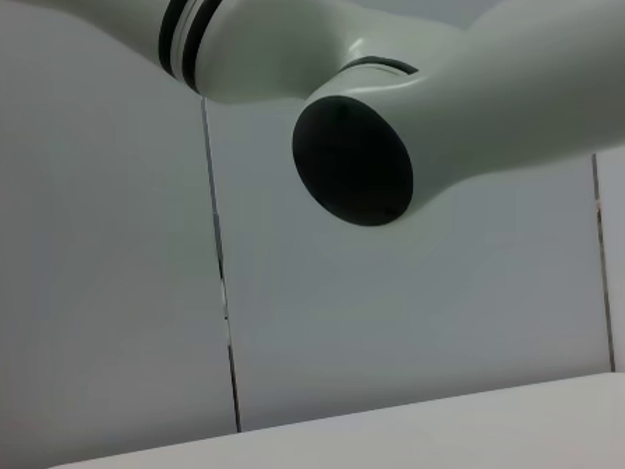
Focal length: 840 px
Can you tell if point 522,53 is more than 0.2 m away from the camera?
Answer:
yep
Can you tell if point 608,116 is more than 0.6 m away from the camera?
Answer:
nope
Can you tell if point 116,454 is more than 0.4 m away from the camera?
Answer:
yep
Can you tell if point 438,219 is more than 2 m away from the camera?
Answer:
nope
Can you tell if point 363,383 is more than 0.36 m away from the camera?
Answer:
yep
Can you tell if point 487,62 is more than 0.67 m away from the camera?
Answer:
nope
